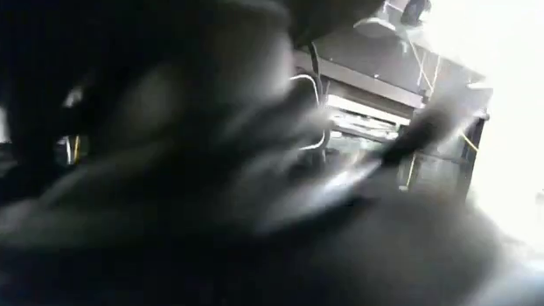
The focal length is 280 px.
camera-to-spot at pixel <366, 80> distance	3.81 m
more remote of the spot at pixel <373, 112> and the spot at pixel <517, 295>	The spot at pixel <373, 112>
the spot at pixel <415, 70> depth value	3.84 m
